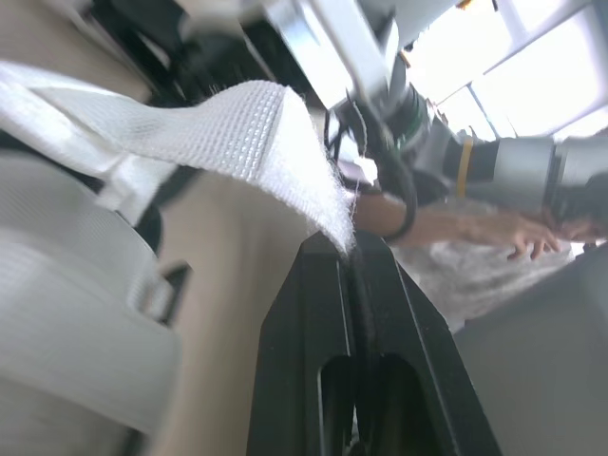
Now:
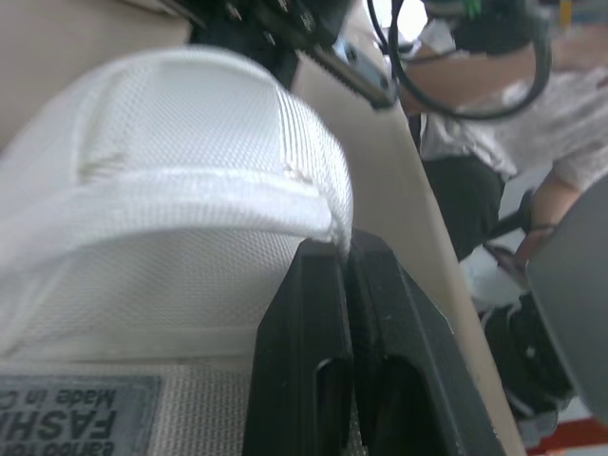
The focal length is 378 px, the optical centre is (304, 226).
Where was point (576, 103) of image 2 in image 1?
[488, 273]
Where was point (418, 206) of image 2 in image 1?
hidden
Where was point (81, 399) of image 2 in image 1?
out of view
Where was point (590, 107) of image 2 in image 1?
[498, 281]
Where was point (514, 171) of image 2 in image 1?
hidden
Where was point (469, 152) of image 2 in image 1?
hidden
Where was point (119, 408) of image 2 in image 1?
out of view
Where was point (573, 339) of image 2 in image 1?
out of view
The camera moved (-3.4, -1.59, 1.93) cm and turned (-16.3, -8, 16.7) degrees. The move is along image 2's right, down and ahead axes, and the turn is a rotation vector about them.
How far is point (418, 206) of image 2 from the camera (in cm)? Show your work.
Same point in image 1: hidden, so can't triangulate
Depth ~ 27.0 cm
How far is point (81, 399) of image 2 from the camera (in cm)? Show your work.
Same point in image 1: out of view, so can't triangulate
Depth ~ 7.3 cm
